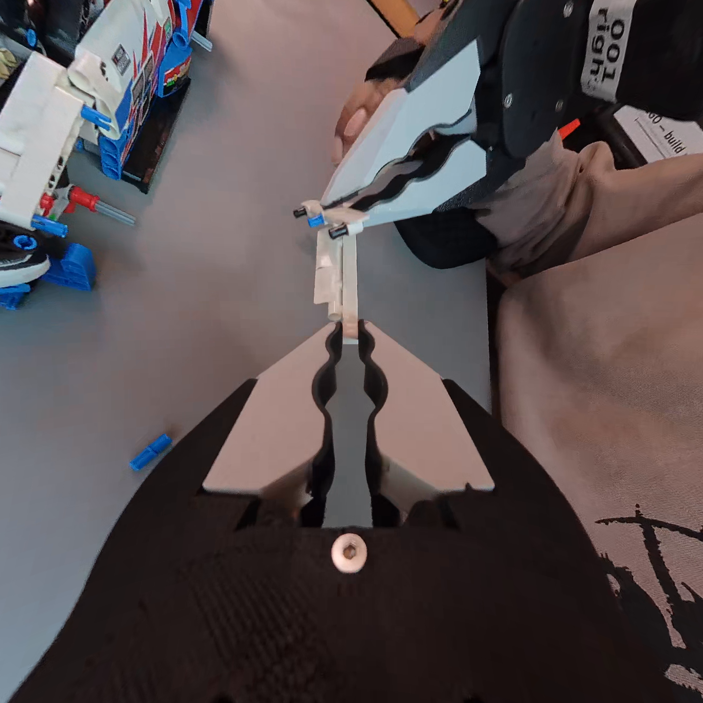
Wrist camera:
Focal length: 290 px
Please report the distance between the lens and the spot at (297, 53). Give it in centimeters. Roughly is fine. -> Depth: 28 centimeters.
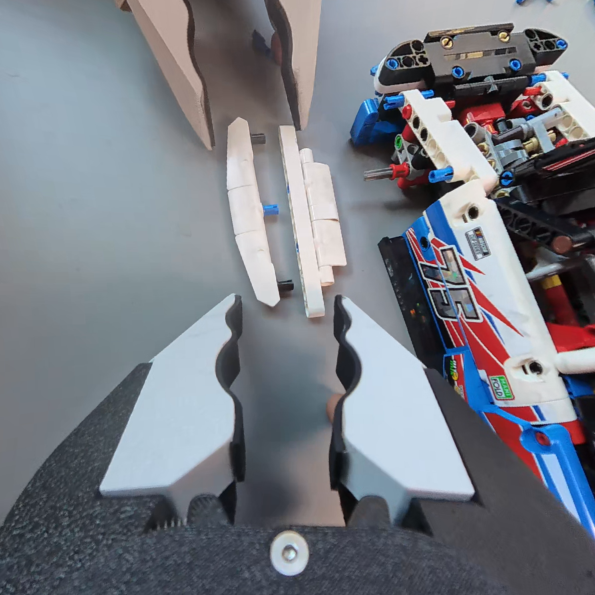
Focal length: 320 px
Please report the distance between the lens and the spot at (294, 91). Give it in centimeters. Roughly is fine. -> Depth: 16 centimeters.
